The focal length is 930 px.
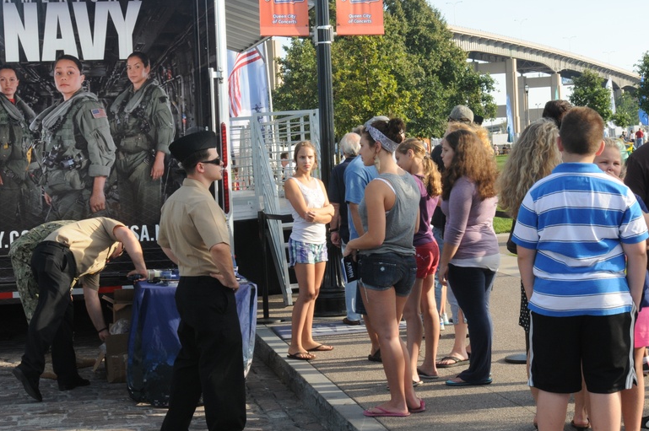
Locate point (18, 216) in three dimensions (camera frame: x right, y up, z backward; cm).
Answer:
(-267, -1, -809)

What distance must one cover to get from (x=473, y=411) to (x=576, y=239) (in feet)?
6.63

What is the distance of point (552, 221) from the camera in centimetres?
427

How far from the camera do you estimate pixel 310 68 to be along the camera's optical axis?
4518cm

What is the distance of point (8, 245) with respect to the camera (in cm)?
811

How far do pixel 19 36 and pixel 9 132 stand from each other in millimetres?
839

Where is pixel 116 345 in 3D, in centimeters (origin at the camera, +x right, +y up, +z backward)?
(-172, -108, -773)

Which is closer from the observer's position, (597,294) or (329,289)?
(597,294)

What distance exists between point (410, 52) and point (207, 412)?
177 ft

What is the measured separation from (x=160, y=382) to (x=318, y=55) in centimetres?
440

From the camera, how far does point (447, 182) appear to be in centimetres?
668

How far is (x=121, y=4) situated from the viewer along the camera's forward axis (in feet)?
26.6

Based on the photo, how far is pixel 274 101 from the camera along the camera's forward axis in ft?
164

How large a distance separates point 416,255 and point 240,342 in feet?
5.49

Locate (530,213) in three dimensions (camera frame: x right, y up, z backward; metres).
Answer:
(0.97, 0.01, -4.35)

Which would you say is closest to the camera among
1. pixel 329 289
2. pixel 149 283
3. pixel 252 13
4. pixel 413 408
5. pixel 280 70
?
pixel 413 408

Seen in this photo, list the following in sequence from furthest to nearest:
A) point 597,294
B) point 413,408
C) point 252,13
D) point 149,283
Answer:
point 252,13
point 149,283
point 413,408
point 597,294

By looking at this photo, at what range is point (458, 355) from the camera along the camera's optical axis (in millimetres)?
7418

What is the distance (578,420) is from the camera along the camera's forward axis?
529 cm

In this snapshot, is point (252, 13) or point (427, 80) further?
point (427, 80)

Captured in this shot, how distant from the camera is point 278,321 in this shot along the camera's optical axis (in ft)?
31.8

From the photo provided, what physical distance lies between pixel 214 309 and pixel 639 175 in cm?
260

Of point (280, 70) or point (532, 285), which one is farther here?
point (280, 70)
